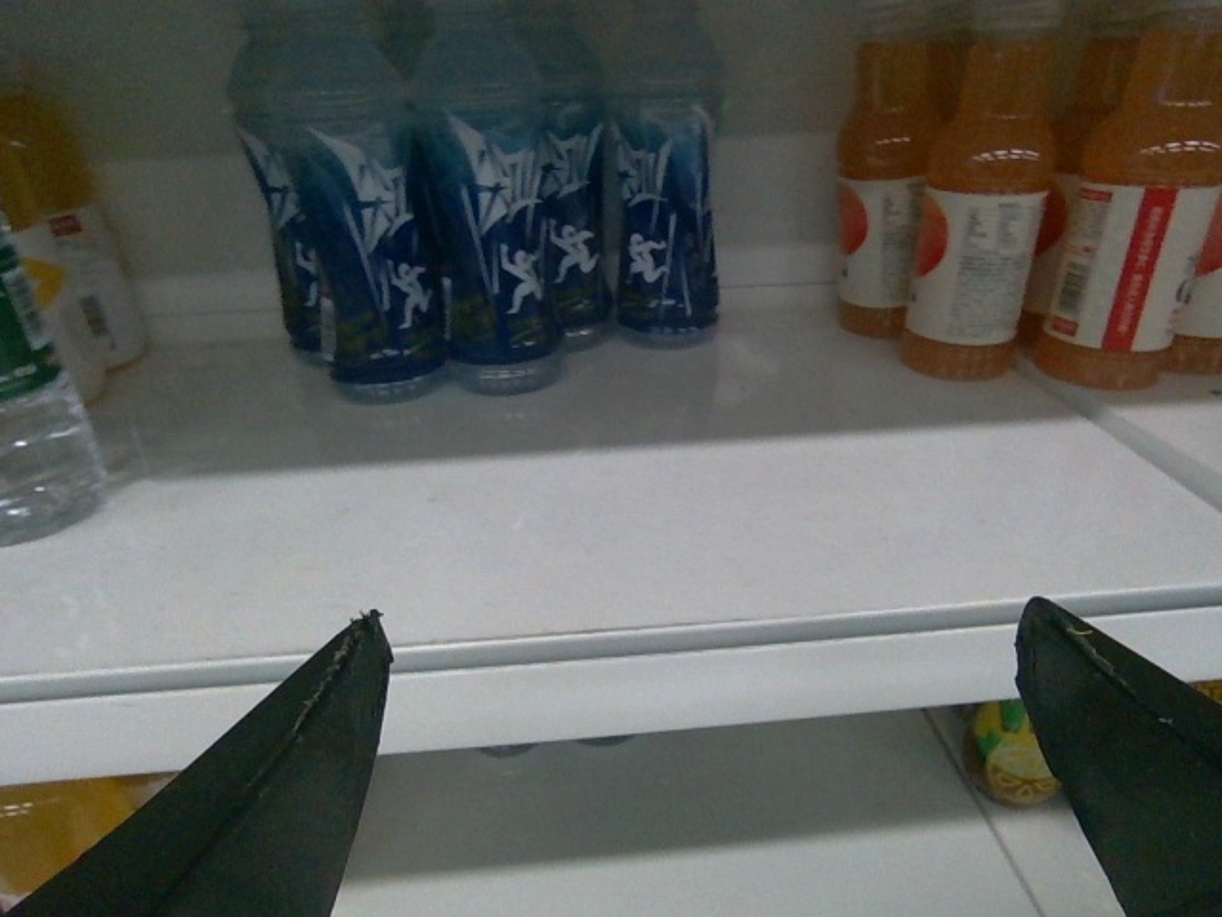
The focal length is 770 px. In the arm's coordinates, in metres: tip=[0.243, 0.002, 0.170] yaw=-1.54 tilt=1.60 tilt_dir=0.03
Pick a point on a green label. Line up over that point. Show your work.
Green label: pixel (20, 344)
Going straight down, the gripper lands: below the picture
Gap right in the picture ~ -0.246 m
Gap up in the picture ~ 0.210 m
Picture right, in the arm's axes = (cos(yaw), sin(yaw)) = (cos(-1.54), sin(-1.54)) = (0.031, -1.000)
Picture up, in the arm's axes = (-sin(yaw), cos(yaw)) = (1.000, 0.031)
Move = gap right * picture right + gap up * picture up = -0.246 * (0.031, -1.000) + 0.210 * (1.000, 0.031) = (0.202, 0.253) m
New position = tip + move = (0.243, 0.002) + (0.202, 0.253) = (0.445, 0.255) m
Distance to move = sqrt(0.202**2 + 0.253**2) = 0.324 m
Lined up before the move (within 0.02 m)? 0.324 >= 0.02, so no
